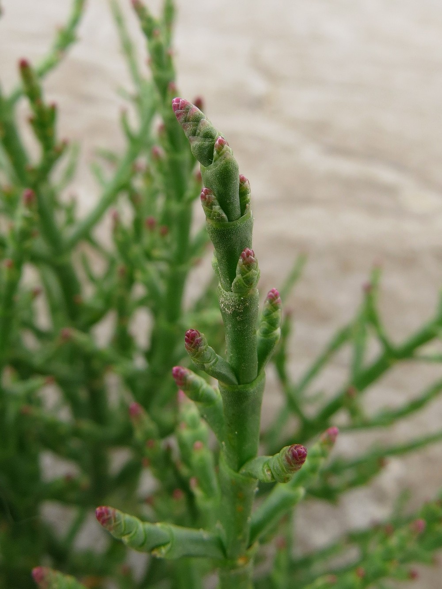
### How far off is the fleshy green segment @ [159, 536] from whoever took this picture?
~9.7 centimetres

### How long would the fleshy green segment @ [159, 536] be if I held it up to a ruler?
~1.4 centimetres

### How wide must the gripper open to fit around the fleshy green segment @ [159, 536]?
~0.4 centimetres

